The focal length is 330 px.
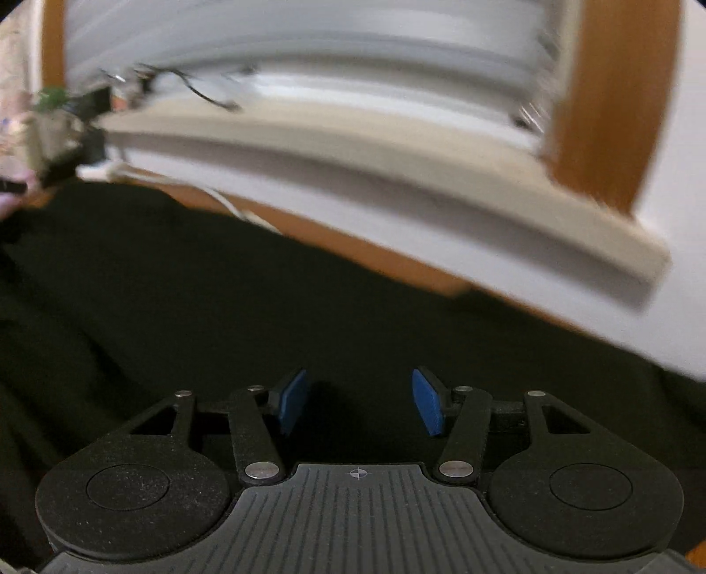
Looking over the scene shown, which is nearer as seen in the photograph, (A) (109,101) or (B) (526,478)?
(B) (526,478)

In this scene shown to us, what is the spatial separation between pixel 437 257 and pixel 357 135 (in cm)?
13.4

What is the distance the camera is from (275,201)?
359mm

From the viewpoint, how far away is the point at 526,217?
0.20m

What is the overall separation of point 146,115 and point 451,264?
1.420 ft

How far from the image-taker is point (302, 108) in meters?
0.31

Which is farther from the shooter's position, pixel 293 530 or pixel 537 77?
pixel 537 77

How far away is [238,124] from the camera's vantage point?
0.27 metres

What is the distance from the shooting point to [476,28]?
221 millimetres

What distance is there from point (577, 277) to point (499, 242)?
7.9cm

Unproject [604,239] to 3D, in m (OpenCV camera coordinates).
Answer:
(0.170, -0.039, 0.181)

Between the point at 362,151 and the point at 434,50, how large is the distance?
14.9 cm

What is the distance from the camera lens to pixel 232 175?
36.7cm

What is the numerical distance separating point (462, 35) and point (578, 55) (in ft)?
0.43

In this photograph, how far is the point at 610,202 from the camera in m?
0.18

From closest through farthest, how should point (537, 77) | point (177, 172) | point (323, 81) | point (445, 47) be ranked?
point (537, 77) → point (445, 47) → point (323, 81) → point (177, 172)

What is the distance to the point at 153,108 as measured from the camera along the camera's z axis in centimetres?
36.0

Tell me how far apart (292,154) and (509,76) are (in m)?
0.23

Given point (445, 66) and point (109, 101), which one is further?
point (109, 101)

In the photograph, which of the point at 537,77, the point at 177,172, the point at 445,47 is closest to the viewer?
the point at 537,77

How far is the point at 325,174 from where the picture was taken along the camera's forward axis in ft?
1.02

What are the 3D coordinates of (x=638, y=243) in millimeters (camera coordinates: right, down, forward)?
(195, -36, 168)

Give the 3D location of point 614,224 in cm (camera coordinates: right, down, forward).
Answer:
(17.5, -5.0, 17.4)
